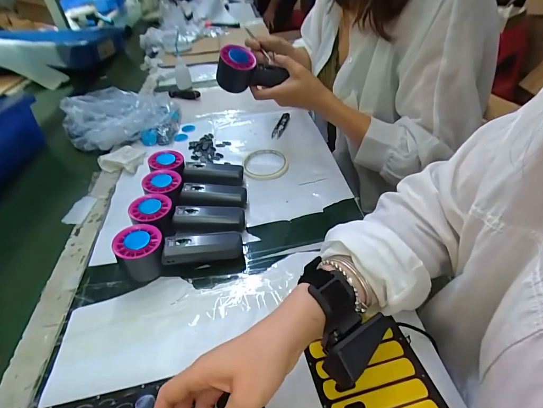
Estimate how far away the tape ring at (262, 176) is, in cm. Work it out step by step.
Edges: (242, 164), (288, 164)
True size across the view ~ 8.5 cm
Size in the image = 288 - 242 = 46 px
Focal length ~ 320 px
Distance = focal length * true size / size in the image = 320 * 8.5 / 46 = 59.1 cm
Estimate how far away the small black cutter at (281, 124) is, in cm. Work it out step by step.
Edges: (288, 113), (272, 139)
True size across the view ~ 6.7 cm
Size in the image = sqrt((288 - 272)**2 + (139 - 113)**2) = 31 px
Distance = focal length * true size / size in the image = 320 * 6.7 / 31 = 69.2 cm
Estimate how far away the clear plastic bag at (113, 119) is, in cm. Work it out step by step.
Edges: (63, 125), (180, 112)
True size across the view ~ 25.7 cm
Size in the image = sqrt((180 - 63)**2 + (125 - 112)**2) = 118 px
Distance = focal length * true size / size in the image = 320 * 25.7 / 118 = 69.7 cm
